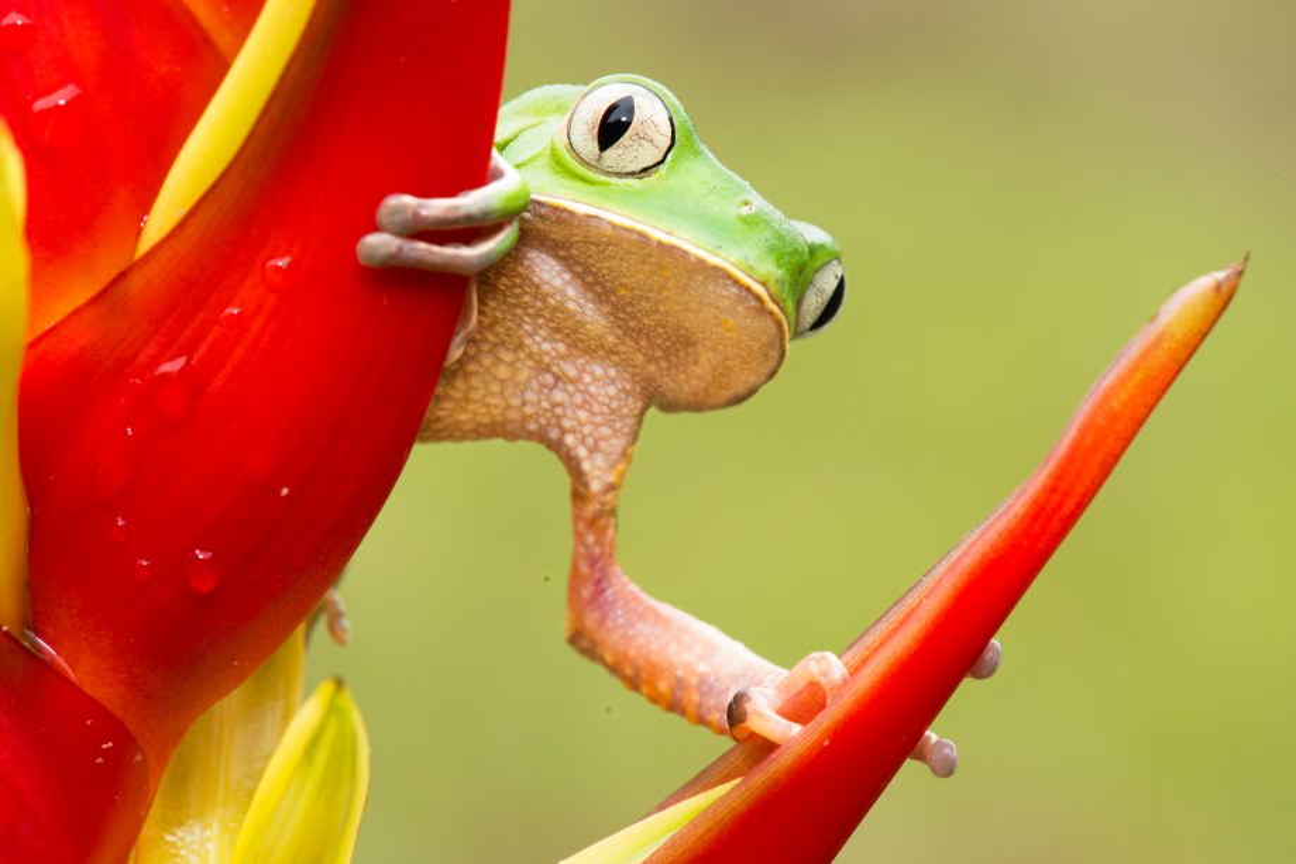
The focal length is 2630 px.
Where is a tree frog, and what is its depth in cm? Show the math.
Pixel: (622, 346)
Edge pixels: (554, 86), (718, 729)
Apparent span = √((718 - 554)² + (729 - 86)²) = 664 px
Actual span ≈ 4.7 cm
Depth = focal length · actual span / apparent span = 2630 · 4.7 / 664 = 18.6 cm
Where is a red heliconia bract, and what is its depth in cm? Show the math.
Pixel: (937, 625)
Edge pixels: (725, 861), (1241, 265)
Apparent span = √((1241 - 725)² + (861 - 265)²) = 788 px
Actual span ≈ 4.9 cm
Depth = focal length · actual span / apparent span = 2630 · 4.9 / 788 = 16.4 cm
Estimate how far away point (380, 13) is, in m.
0.150
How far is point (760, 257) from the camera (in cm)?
18.4
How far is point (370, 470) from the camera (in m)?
0.157
